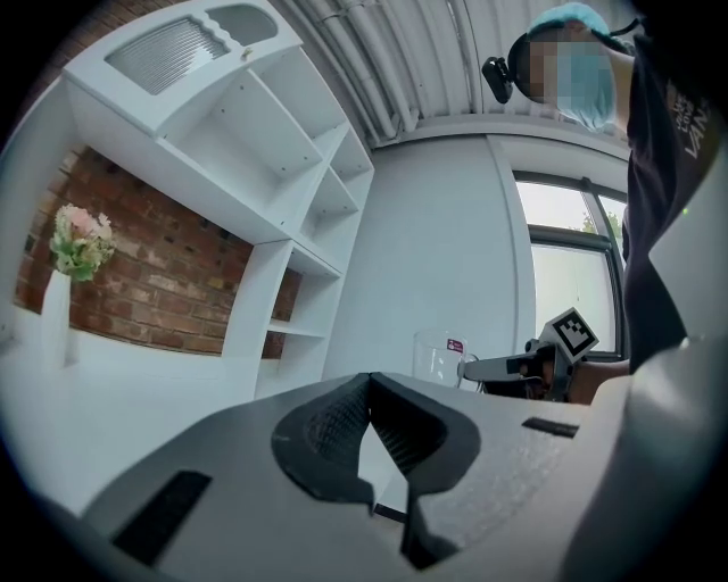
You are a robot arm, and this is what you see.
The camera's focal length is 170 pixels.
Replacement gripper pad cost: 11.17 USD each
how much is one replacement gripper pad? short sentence One replacement gripper pad costs 11.17 USD.
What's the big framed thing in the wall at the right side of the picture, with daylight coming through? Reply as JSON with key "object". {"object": "window"}
how much further back is the surface at (x=471, y=306) compared to the cup at (x=440, y=359)
Answer in a sentence. The additional distance from the camera to the surface at (x=471, y=306), beyond the cup at (x=440, y=359), is 57.8 cm.
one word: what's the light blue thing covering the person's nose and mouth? Mask
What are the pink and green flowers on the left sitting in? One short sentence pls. The flowers are in a white vase.
